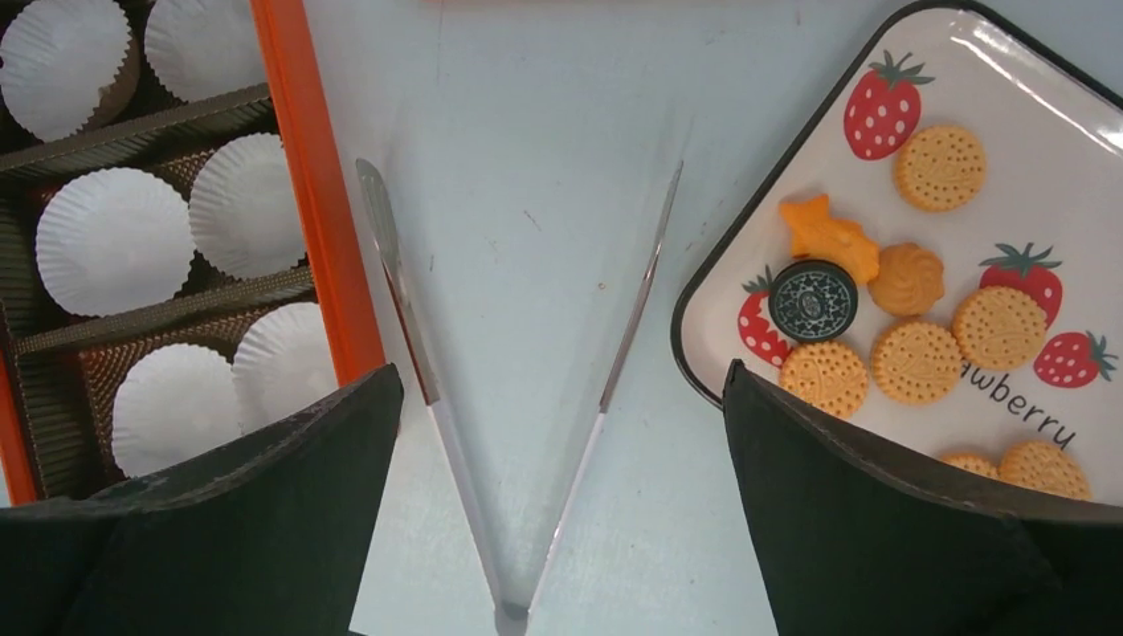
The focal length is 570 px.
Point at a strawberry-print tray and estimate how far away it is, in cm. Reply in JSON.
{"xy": [1030, 239], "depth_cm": 32.4}
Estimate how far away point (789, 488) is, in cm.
10.6
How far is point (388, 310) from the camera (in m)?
0.35
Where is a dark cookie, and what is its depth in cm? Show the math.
Location: (812, 297)
Edge pixels: (813, 260), (813, 341)
Span in the image = 341 - 260 = 81 px
Actual span ≈ 4.5 cm
Distance = focal length × actual span / span in the image = 570 × 4.5 / 81 = 31.7 cm
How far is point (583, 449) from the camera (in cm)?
34.5
